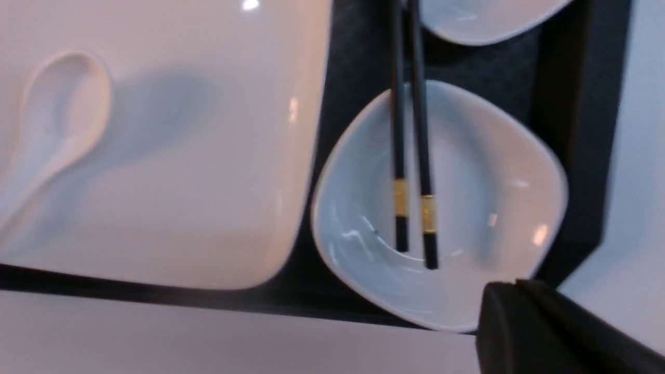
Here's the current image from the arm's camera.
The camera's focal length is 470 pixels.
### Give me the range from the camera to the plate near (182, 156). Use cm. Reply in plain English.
In this image, the depth of the plate near (182, 156) is roughly 27.1 cm.

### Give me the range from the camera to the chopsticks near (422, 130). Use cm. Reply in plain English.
In this image, the depth of the chopsticks near (422, 130) is roughly 26.0 cm.

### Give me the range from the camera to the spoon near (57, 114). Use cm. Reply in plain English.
In this image, the depth of the spoon near (57, 114) is roughly 26.2 cm.

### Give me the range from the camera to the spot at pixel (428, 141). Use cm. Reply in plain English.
In this image, the depth of the spot at pixel (428, 141) is roughly 26.3 cm.

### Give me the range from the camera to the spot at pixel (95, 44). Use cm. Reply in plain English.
In this image, the depth of the spot at pixel (95, 44) is roughly 25.9 cm.

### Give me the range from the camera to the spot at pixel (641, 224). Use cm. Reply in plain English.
In this image, the depth of the spot at pixel (641, 224) is roughly 29.6 cm.

